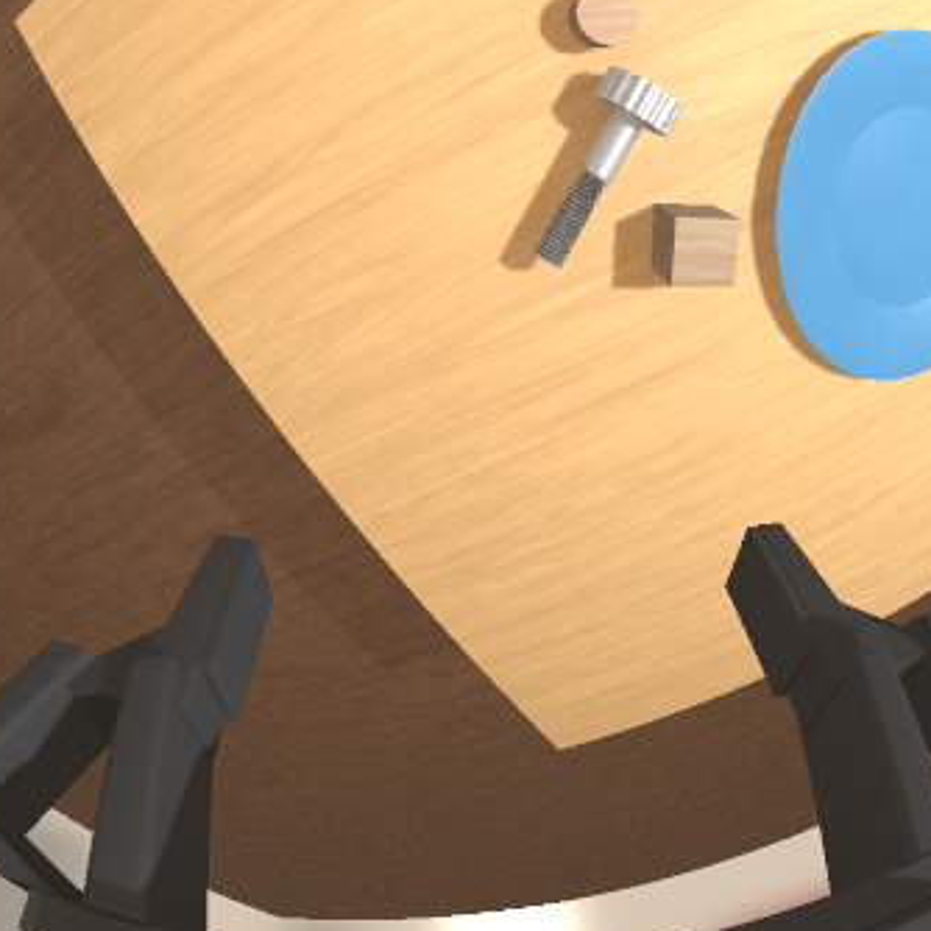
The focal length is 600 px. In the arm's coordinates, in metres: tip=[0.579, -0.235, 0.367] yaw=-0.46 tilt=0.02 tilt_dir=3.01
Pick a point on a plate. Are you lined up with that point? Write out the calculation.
Plate: at (901, 204)
Going straight down, the gripper lands at: (471, 210)
Offset right in the picture ~ 0.315 m
Offset up in the picture ~ 0.030 m
Picture right, in the arm's axes = (cos(yaw), sin(yaw)) = (cos(-0.46), sin(-0.46)) = (0.896, -0.444)
Picture up, in the arm's axes = (-sin(yaw), cos(yaw)) = (0.444, 0.896)
Move = offset right * picture right + offset up * picture up = 0.315 * (0.896, -0.444) + 0.030 * (0.444, 0.896) = (0.296, -0.113) m
New position = tip + move = (0.579, -0.235) + (0.296, -0.113) = (0.875, -0.348) m
Length of the move = sqrt(0.296**2 + (-0.113)**2) = 0.317 m
Lined up (within 0.02 m)? 0.317 >= 0.02, so no
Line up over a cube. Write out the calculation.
Cube: at (695, 246)
Going straight down, the gripper lands at: (471, 210)
Offset right in the picture ~ 0.129 m
Offset up in the picture ~ -0.008 m
Picture right, in the arm's axes = (cos(yaw), sin(yaw)) = (cos(-0.46), sin(-0.46)) = (0.896, -0.444)
Picture up, in the arm's axes = (-sin(yaw), cos(yaw)) = (0.444, 0.896)
Move = offset right * picture right + offset up * picture up = 0.129 * (0.896, -0.444) + (-0.008) * (0.444, 0.896) = (0.112, -0.064) m
New position = tip + move = (0.579, -0.235) + (0.112, -0.064) = (0.691, -0.299) m
Length of the move = sqrt(0.112**2 + (-0.064)**2) = 0.129 m
Lined up before moving (within 0.02 m)? 0.129 >= 0.02, so no
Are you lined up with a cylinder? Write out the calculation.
Cylinder: at (603, 15)
Going straight down, the gripper lands at: (471, 210)
Offset right in the picture ~ 0.071 m
Offset up in the picture ~ 0.120 m
Picture right, in the arm's axes = (cos(yaw), sin(yaw)) = (cos(-0.46), sin(-0.46)) = (0.896, -0.444)
Picture up, in the arm's axes = (-sin(yaw), cos(yaw)) = (0.444, 0.896)
Move = offset right * picture right + offset up * picture up = 0.071 * (0.896, -0.444) + 0.120 * (0.444, 0.896) = (0.117, 0.076) m
New position = tip + move = (0.579, -0.235) + (0.117, 0.076) = (0.696, -0.159) m
Length of the move = sqrt(0.117**2 + 0.076**2) = 0.140 m
Lined up (within 0.02 m)? 0.140 >= 0.02, so no
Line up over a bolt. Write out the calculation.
Bolt: at (609, 154)
Going straight down, the gripper lands at: (471, 210)
Offset right in the picture ~ 0.075 m
Offset up in the picture ~ 0.040 m
Picture right, in the arm's axes = (cos(yaw), sin(yaw)) = (cos(-0.46), sin(-0.46)) = (0.896, -0.444)
Picture up, in the arm's axes = (-sin(yaw), cos(yaw)) = (0.444, 0.896)
Move = offset right * picture right + offset up * picture up = 0.075 * (0.896, -0.444) + 0.040 * (0.444, 0.896) = (0.085, 0.003) m
New position = tip + move = (0.579, -0.235) + (0.085, 0.003) = (0.664, -0.232) m
Length of the move = sqrt(0.085**2 + 0.003**2) = 0.085 m
Lined up before moving (within 0.02 m)? 0.085 >= 0.02, so no
